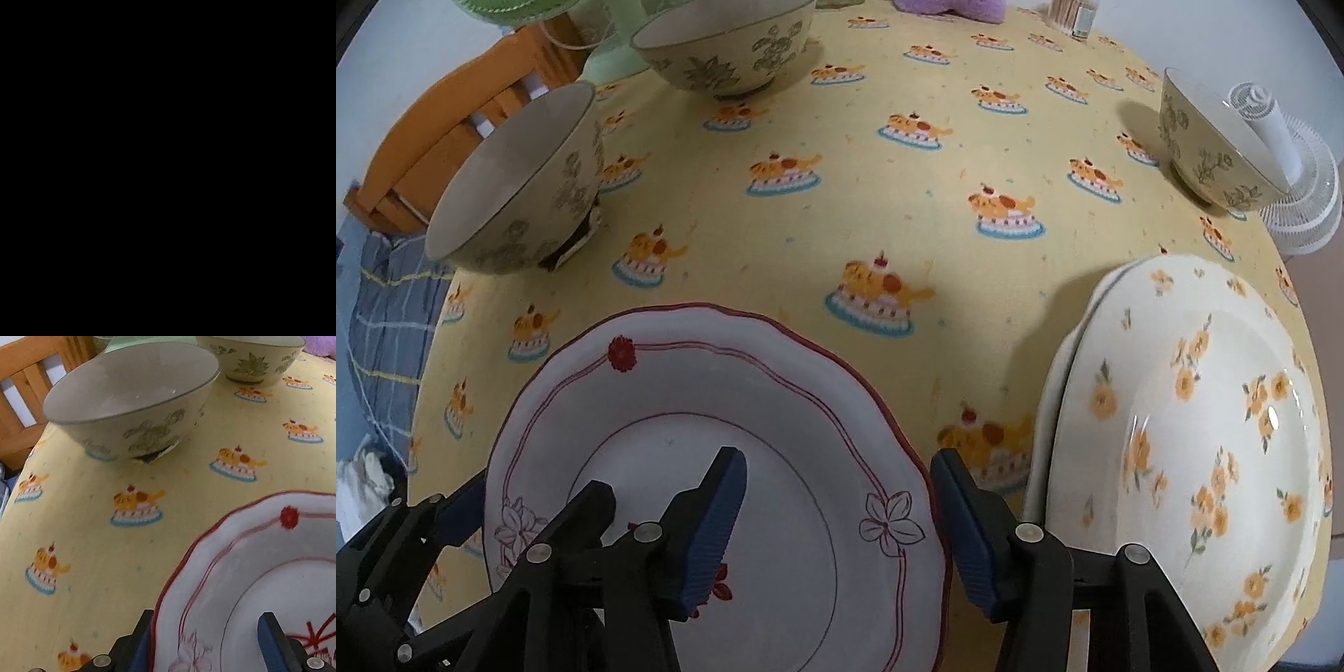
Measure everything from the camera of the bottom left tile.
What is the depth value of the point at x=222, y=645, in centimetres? 10.0 cm
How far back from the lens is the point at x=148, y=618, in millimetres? 99 mm
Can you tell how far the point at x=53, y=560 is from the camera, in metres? 0.156 m
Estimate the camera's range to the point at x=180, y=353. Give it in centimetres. 17.2 cm
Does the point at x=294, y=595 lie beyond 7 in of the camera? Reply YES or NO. NO
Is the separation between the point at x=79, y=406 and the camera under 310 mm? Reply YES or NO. YES
